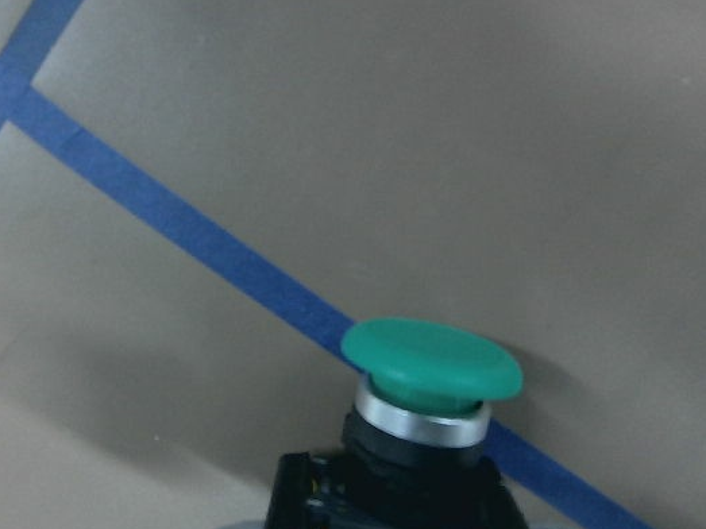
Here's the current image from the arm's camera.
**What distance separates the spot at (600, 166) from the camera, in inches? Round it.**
6 inches.

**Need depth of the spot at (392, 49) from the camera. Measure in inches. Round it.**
6 inches.

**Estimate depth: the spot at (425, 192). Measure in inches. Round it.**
6 inches.

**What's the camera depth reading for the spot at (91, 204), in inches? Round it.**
6 inches.

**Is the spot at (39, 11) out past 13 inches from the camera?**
No.

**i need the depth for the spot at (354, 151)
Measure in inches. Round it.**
6 inches.

